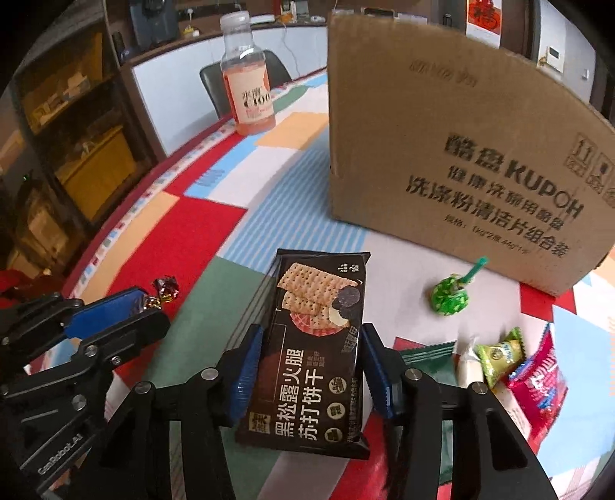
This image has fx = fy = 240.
How much distance lies between the surface at column 291, row 265 and the surface at column 394, row 429, point to point (cm)? Format: JSON
=> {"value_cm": 11.1}
How much distance lies between the surface at column 339, row 145 and the surface at column 322, row 435, point to point (cm)? Format: JSON
=> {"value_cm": 15.1}
How much distance lies between the surface at column 304, row 69 and the surface at column 246, row 369, point to point (cm)? Format: JSON
=> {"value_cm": 189.3}
the depth at the surface at column 246, row 369 (cm)? Format: JSON
=> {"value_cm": 8.2}
camera to the surface at column 322, row 435 distance pls
Report lengths in cm. Format: JSON
=> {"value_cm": 7.9}
How far back from the lens is the surface at column 394, row 429 (cm)? Format: JSON
=> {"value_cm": 9.8}
